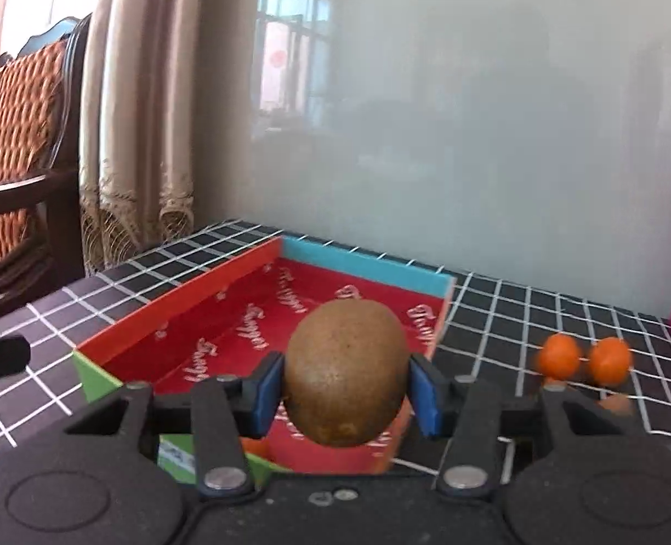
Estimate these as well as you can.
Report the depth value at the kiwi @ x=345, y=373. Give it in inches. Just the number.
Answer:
4.5
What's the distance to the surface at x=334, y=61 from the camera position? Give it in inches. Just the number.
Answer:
21.1
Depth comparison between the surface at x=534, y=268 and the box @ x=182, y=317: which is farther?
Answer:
surface at x=534, y=268
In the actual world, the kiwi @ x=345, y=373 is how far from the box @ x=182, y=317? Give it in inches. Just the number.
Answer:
7.7
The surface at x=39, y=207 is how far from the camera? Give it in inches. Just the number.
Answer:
24.5
